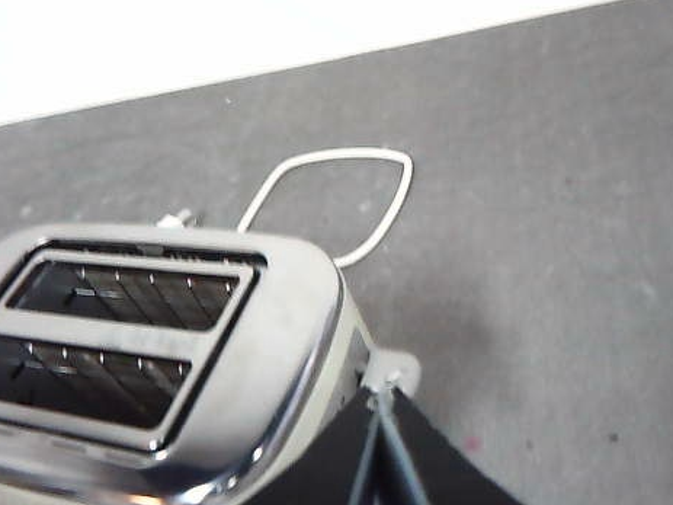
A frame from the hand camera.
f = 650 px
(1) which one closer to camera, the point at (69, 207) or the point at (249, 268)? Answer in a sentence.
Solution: Comparing the point at (69, 207) with the point at (249, 268), the nearer to the camera is the point at (249, 268).
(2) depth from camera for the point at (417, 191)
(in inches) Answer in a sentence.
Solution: The distance between the camera and the point at (417, 191) comes out to 23.8 inches.
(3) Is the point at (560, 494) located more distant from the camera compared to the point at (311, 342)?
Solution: Yes.
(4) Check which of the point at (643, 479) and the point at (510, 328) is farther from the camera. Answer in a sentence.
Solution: Measured from the camera, the farther of the point at (643, 479) and the point at (510, 328) is the point at (510, 328).
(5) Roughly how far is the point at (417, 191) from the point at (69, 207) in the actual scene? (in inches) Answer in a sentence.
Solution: The vector from the point at (417, 191) to the point at (69, 207) has a length of 15.6 inches.
